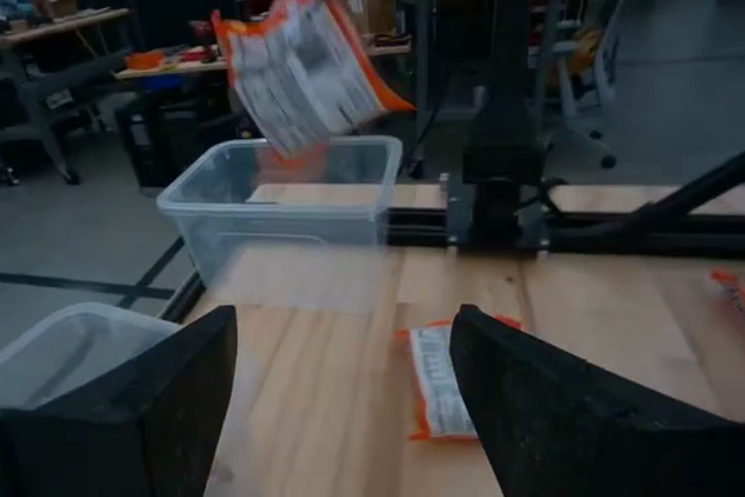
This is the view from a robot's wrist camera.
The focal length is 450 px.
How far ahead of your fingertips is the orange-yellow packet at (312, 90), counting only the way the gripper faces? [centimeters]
The orange-yellow packet at (312, 90): 24.6 centimeters.
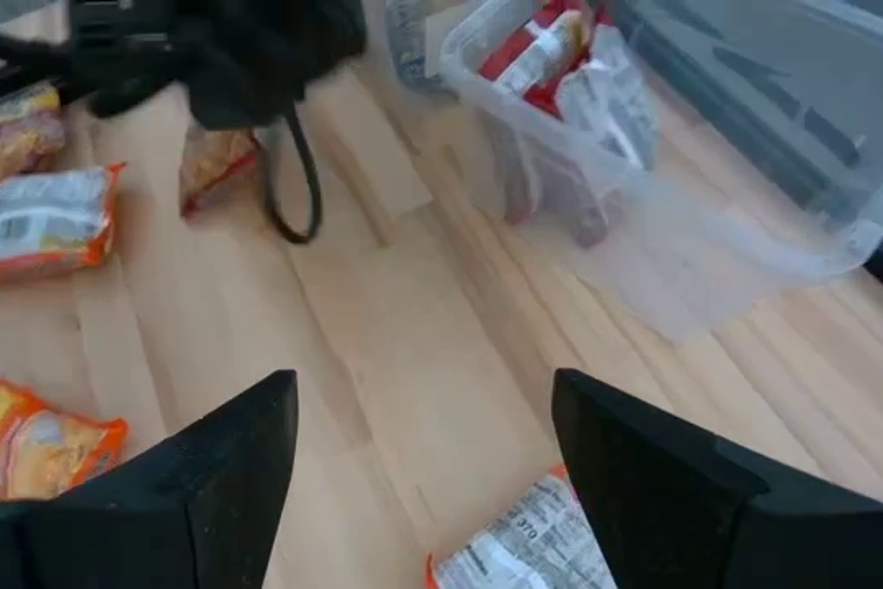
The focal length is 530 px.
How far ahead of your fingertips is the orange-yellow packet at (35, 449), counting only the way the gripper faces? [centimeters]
The orange-yellow packet at (35, 449): 20.7 centimeters.
